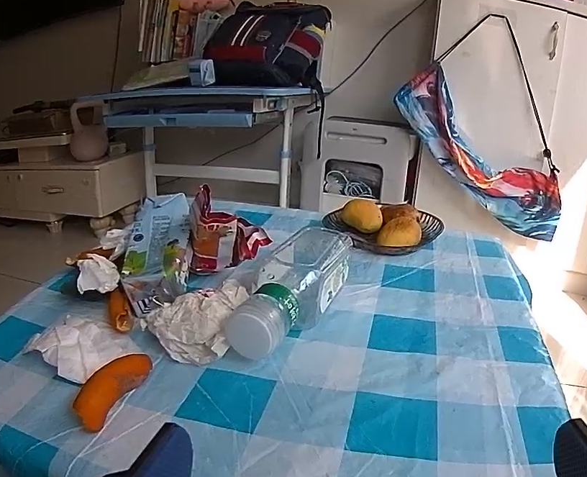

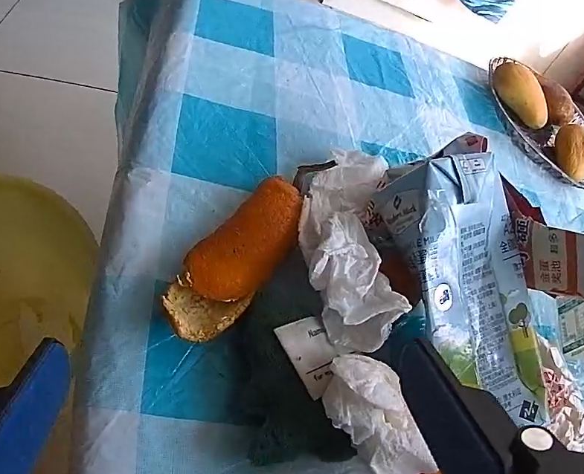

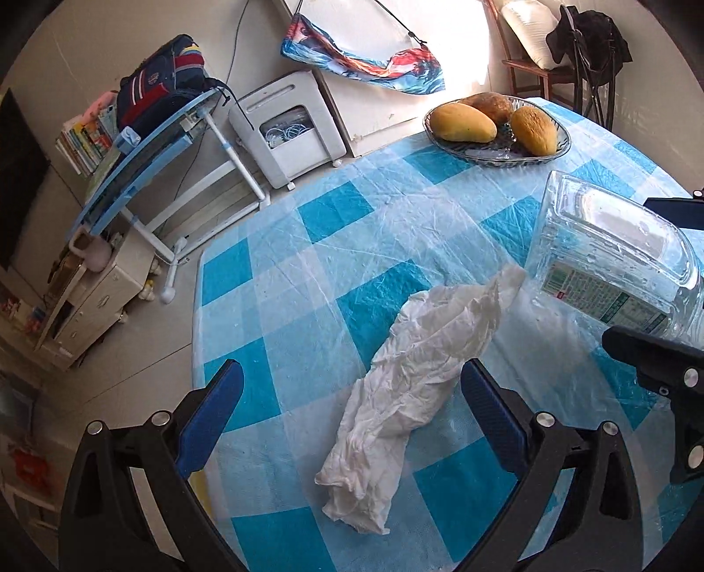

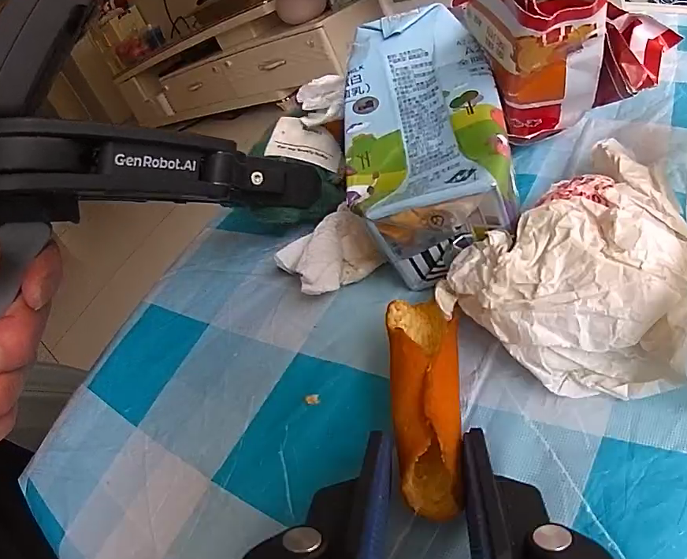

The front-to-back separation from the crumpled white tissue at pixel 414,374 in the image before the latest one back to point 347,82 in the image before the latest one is 72.4 centimeters.
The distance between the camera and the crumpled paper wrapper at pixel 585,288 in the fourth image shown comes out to 11.0 centimeters.
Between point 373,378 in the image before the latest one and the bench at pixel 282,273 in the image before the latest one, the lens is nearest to point 373,378 in the image before the latest one.
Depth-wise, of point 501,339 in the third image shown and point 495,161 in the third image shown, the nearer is point 501,339 in the third image shown.
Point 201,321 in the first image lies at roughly 32.6 centimeters from the camera.
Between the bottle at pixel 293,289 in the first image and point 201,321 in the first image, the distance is 7.6 centimeters.
